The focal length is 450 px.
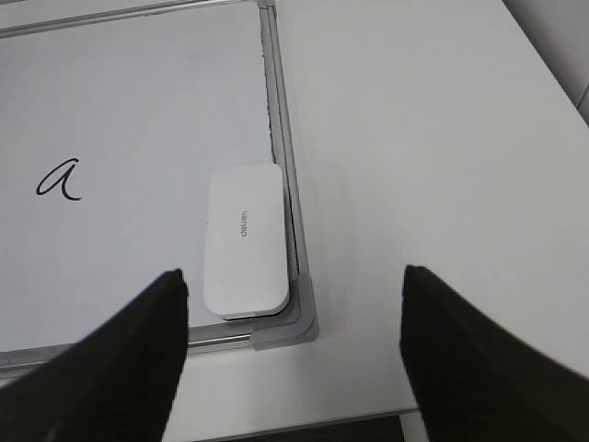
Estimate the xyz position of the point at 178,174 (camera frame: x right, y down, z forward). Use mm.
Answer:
(-110, -28, 418)

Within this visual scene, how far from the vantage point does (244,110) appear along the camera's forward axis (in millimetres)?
455

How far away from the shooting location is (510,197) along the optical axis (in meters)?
0.377

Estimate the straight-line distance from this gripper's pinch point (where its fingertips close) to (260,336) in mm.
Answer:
206

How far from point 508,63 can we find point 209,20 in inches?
13.62

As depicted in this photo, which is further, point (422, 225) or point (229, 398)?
point (422, 225)

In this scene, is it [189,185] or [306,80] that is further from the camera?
[306,80]

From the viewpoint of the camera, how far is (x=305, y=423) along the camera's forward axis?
0.965 ft

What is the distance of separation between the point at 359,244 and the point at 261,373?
0.406 feet

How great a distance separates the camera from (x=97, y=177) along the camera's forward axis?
1.394 ft

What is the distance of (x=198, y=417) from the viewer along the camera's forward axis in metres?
0.301

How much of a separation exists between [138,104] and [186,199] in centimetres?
14.6

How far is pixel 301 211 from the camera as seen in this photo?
1.270 feet

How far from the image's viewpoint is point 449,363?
0.091 m

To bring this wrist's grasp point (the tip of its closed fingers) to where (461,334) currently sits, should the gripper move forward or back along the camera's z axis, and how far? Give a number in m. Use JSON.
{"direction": "back", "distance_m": 0.035}

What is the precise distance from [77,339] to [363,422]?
21.2cm

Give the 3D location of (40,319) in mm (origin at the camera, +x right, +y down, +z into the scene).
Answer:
(-195, 87, 346)

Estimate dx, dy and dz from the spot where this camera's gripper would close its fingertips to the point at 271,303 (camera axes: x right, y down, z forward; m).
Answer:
(-0.016, 0.042, 0.187)

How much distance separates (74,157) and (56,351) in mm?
194

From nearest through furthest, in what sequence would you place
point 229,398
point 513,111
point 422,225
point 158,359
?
1. point 158,359
2. point 229,398
3. point 422,225
4. point 513,111

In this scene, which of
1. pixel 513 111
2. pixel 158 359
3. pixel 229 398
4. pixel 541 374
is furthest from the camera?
pixel 513 111

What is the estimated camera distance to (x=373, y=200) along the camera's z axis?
38.8cm

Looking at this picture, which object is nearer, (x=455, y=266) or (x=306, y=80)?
(x=455, y=266)

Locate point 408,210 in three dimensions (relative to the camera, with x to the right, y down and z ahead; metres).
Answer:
(0.094, 0.005, 0.379)

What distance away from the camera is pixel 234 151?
42.8 centimetres

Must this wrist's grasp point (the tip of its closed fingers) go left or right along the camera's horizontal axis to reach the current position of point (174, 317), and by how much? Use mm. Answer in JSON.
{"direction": "left", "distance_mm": 27}
